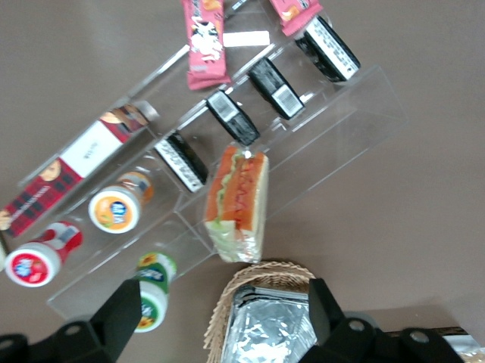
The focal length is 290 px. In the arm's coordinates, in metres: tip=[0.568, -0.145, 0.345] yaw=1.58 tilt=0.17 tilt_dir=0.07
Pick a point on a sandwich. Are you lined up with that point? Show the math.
Sandwich: pixel (238, 203)
Spot straight below the gripper: (234, 203)
Error right in the image ≈ 0.003 m
Error up in the image ≈ 0.000 m
Image right, in the arm's axes = (cos(yaw), sin(yaw)) = (cos(1.58), sin(1.58)) = (-0.009, 1.000)
Image up, in the arm's axes = (-sin(yaw), cos(yaw)) = (-1.000, -0.009)
Move = error right * image right + error up * image up = 0.003 * (-0.009, 1.000) + 0.000 * (-1.000, -0.009) = (0.000, 0.003) m
Goal = tip + move = (0.568, -0.145) + (0.000, 0.003) = (0.568, -0.142) m
Length of the move = sqrt(0.000^2 + 0.003^2) = 0.003 m
Lined up (within 0.02 m)? 0.003 < 0.02, so yes
